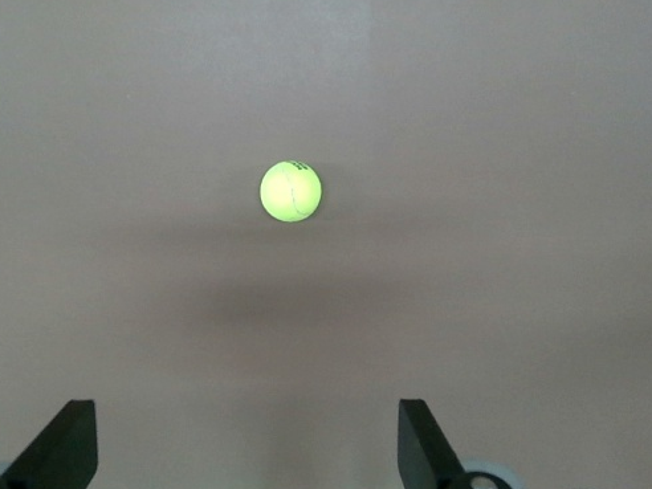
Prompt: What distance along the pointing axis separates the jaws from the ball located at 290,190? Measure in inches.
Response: 14.7 inches.

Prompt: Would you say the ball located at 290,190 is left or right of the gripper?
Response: Right.

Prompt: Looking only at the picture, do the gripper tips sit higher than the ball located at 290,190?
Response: No.

